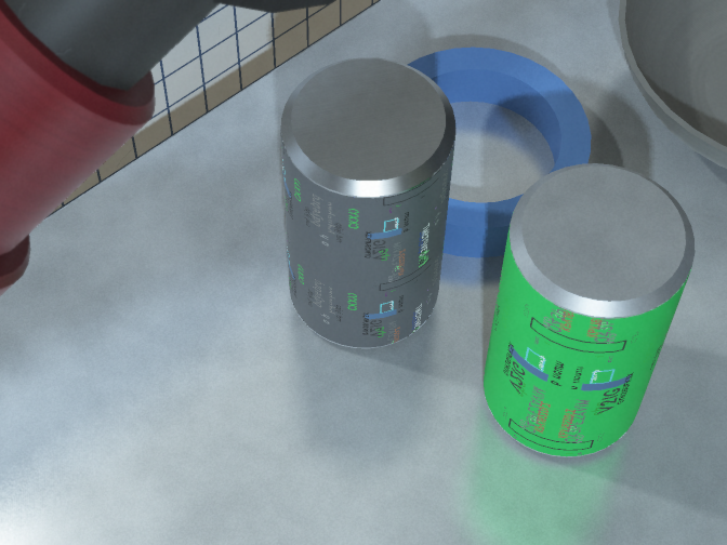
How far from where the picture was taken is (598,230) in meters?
0.54

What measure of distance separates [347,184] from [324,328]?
108mm

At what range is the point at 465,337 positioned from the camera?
65.2cm

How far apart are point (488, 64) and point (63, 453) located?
26.5cm

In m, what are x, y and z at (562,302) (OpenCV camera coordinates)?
(0.069, 0.010, 0.523)

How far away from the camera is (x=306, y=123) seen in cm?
55.9

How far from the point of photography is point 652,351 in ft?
1.84

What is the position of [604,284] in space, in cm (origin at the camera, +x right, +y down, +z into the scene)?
(8.4, 0.4, 52.3)

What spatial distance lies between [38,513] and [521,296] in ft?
0.72

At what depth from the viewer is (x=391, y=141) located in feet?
1.82

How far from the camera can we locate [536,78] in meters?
0.70

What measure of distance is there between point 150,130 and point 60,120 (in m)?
0.46

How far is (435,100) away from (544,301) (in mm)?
92

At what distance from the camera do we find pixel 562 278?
0.52 meters

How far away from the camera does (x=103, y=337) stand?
0.65 m

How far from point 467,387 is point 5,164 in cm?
34.1

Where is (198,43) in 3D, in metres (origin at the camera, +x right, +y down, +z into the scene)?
(-0.083, -0.116, 0.753)

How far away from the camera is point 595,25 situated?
0.75 meters
